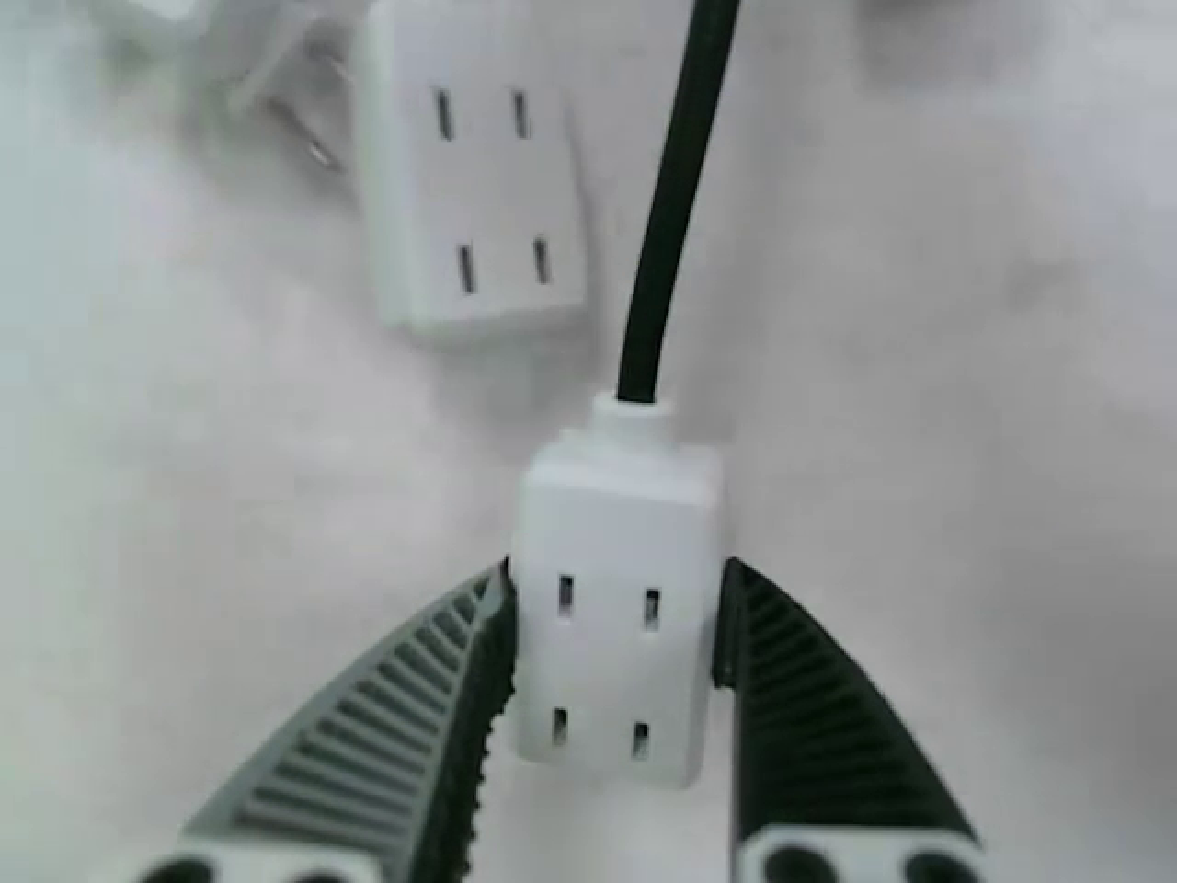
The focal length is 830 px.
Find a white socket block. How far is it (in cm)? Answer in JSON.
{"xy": [617, 517], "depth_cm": 10.7}
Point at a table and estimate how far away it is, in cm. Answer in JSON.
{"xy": [957, 276], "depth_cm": 13.4}
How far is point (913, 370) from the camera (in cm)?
13.7
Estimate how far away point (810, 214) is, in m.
0.136
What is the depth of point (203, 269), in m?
0.157
